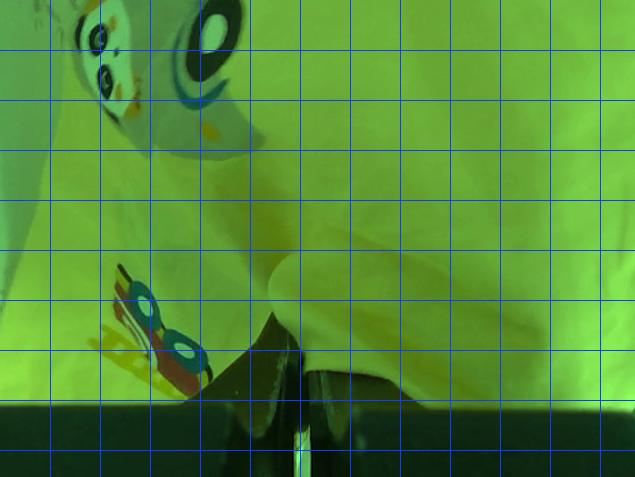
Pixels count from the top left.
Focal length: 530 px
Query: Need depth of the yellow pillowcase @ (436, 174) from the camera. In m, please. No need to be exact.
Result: 0.15
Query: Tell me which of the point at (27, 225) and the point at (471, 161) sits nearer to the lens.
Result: point at (471, 161)
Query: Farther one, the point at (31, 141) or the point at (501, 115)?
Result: point at (31, 141)
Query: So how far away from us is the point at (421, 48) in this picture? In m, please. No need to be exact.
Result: 0.15
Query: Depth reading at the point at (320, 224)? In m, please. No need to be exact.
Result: 0.15
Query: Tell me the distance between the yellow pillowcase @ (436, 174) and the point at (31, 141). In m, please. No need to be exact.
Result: 0.15
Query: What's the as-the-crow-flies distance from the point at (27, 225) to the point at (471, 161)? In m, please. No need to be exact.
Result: 0.17
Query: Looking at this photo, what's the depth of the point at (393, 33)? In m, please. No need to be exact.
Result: 0.15
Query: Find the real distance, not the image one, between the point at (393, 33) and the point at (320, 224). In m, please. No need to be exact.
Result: 0.06
